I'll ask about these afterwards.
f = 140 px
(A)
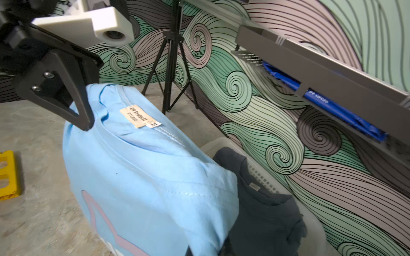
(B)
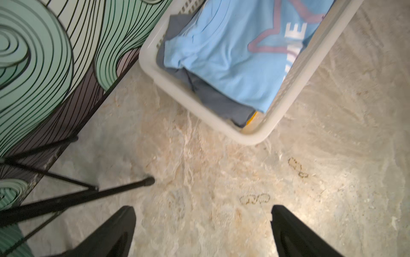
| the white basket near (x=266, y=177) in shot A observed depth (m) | 0.503 |
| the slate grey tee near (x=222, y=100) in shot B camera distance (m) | 0.248 |
